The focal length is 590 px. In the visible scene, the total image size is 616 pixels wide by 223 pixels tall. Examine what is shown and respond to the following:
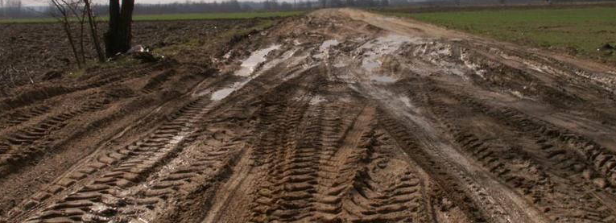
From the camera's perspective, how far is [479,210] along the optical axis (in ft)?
14.9

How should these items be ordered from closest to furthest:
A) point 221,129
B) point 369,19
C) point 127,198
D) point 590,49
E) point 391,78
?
1. point 127,198
2. point 221,129
3. point 391,78
4. point 590,49
5. point 369,19

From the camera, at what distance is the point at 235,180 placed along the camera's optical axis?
529 centimetres

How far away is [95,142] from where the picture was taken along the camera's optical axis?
6.53 m

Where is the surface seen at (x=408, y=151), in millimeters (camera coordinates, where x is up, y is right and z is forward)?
(-412, 1030, 6076)

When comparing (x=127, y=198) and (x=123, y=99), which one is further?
(x=123, y=99)

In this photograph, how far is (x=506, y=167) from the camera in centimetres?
552

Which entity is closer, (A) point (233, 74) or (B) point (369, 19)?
(A) point (233, 74)

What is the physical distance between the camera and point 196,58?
14.8 meters

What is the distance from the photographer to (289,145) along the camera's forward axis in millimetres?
6367

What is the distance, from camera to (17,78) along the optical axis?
13.4 metres

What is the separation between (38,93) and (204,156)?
13.3ft

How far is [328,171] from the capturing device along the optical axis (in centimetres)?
544

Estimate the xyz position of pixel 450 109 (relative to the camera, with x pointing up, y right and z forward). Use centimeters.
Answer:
(3, 195, 810)

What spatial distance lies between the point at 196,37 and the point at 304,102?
17066mm

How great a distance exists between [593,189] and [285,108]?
438 cm

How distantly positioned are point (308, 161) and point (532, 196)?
2.07m

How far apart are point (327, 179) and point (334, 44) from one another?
529 inches

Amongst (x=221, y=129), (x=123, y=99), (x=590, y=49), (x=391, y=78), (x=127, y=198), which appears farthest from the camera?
(x=590, y=49)

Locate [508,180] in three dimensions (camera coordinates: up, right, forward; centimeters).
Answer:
(-61, 175, 518)

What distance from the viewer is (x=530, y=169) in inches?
215

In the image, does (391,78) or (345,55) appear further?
(345,55)

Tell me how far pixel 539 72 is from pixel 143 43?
66.5 ft
